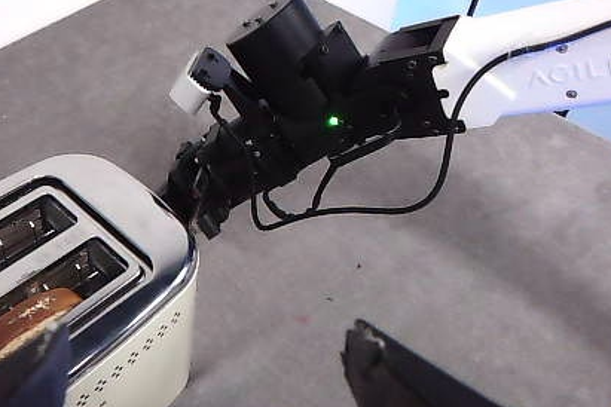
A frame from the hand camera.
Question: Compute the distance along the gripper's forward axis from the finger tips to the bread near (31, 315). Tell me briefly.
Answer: Roughly 234 millimetres.

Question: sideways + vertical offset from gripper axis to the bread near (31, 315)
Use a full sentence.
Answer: It's 105 millimetres to the left and 126 millimetres down in the gripper's frame.

